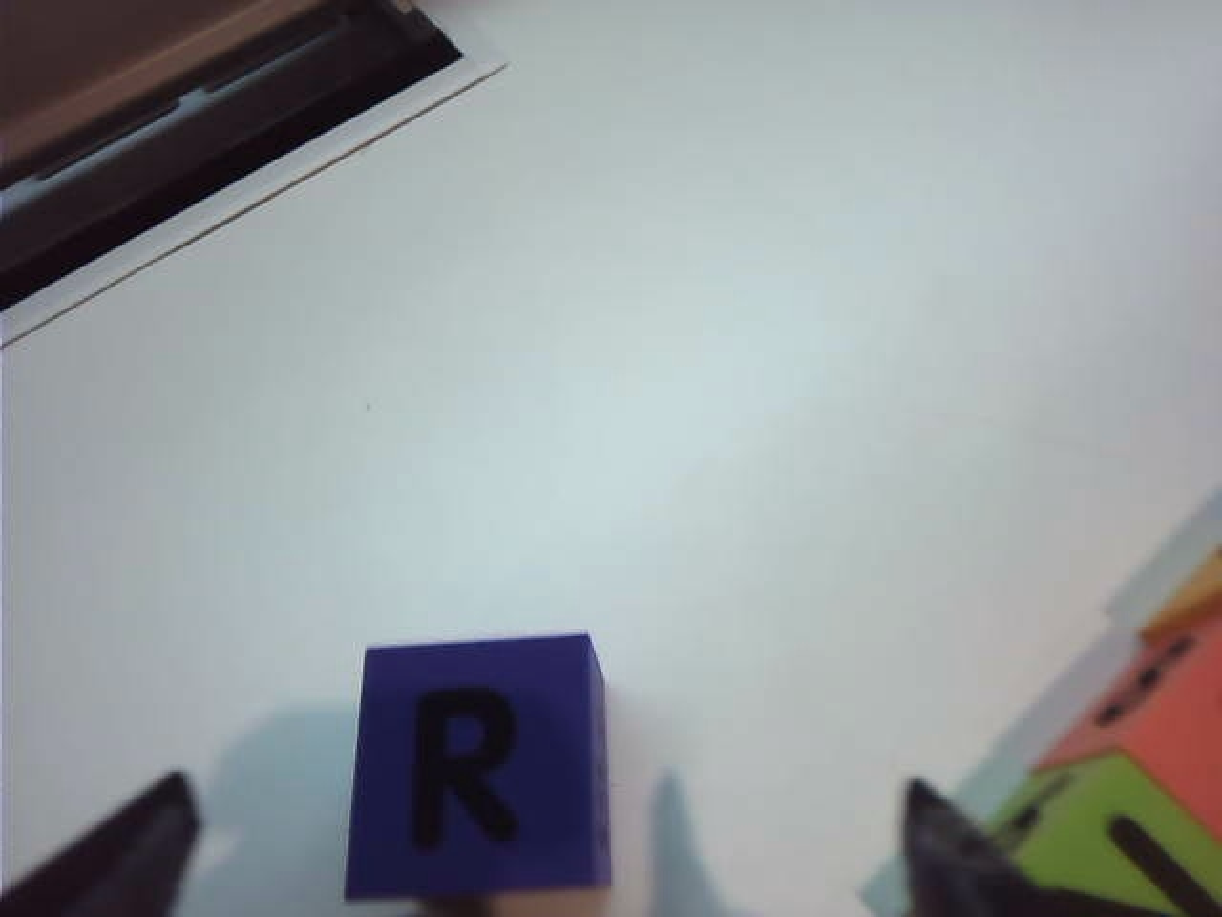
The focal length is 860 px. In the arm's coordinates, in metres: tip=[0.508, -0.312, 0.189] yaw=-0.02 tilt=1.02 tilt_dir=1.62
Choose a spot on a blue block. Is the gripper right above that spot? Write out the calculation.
Blue block: pixel (482, 736)
Where the gripper would land: (643, 889)
Error right in the picture ≈ -0.029 m
Error up in the picture ≈ 0.024 m
Picture right, in the arm's axes = (cos(yaw), sin(yaw)) = (cos(-0.02), sin(-0.02)) = (1.000, -0.020)
Picture up, in the arm's axes = (-sin(yaw), cos(yaw)) = (0.020, 1.000)
Move = error right × picture right + error up × picture up = -0.029 × (1.000, -0.020) + 0.024 × (0.020, 1.000) = (-0.029, 0.025) m
Goal = tip + move = (0.508, -0.312) + (-0.029, 0.025) = (0.479, -0.287) m
Length of the move = √((-0.029)² + 0.025²) = 0.038 m
Lined up (within 0.02 m)? 0.038 ≥ 0.02, so no
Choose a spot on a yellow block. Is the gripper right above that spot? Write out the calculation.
Yellow block: pixel (1173, 612)
Where the gripper would land: (643, 889)
Error right in the picture ≈ 0.135 m
Error up in the picture ≈ 0.065 m
Picture right, in the arm's axes = (cos(yaw), sin(yaw)) = (cos(-0.02), sin(-0.02)) = (1.000, -0.020)
Picture up, in the arm's axes = (-sin(yaw), cos(yaw)) = (0.020, 1.000)
Move = error right × picture right + error up × picture up = 0.135 × (1.000, -0.020) + 0.065 × (0.020, 1.000) = (0.136, 0.062) m
Goal = tip + move = (0.508, -0.312) + (0.136, 0.062) = (0.644, -0.250) m
Length of the move = √(0.136² + 0.062²) = 0.149 m
Lined up (within 0.02 m)? 0.149 ≥ 0.02, so no
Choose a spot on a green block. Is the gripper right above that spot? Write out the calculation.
Green block: pixel (1054, 826)
Where the gripper would land: (643, 889)
Error right in the picture ≈ 0.083 m
Error up in the picture ≈ 0.010 m
Picture right, in the arm's axes = (cos(yaw), sin(yaw)) = (cos(-0.02), sin(-0.02)) = (1.000, -0.020)
Picture up, in the arm's axes = (-sin(yaw), cos(yaw)) = (0.020, 1.000)
Move = error right × picture right + error up × picture up = 0.083 × (1.000, -0.020) + 0.010 × (0.020, 1.000) = (0.083, 0.008) m
Goal = tip + move = (0.508, -0.312) + (0.083, 0.008) = (0.591, -0.304) m
Length of the move = √(0.083² + 0.008²) = 0.083 m
Lined up (within 0.02 m)? 0.083 ≥ 0.02, so no
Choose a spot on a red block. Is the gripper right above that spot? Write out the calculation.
Red block: pixel (1159, 715)
Where the gripper would land: (643, 889)
Error right in the picture ≈ 0.106 m
Error up in the picture ≈ 0.030 m
Picture right, in the arm's axes = (cos(yaw), sin(yaw)) = (cos(-0.02), sin(-0.02)) = (1.000, -0.020)
Picture up, in the arm's axes = (-sin(yaw), cos(yaw)) = (0.020, 1.000)
Move = error right × picture right + error up × picture up = 0.106 × (1.000, -0.020) + 0.030 × (0.020, 1.000) = (0.107, 0.028) m
Goal = tip + move = (0.508, -0.312) + (0.107, 0.028) = (0.615, -0.284) m
Length of the move = √(0.107² + 0.028²) = 0.111 m
Lined up (within 0.02 m)? 0.111 ≥ 0.02, so no
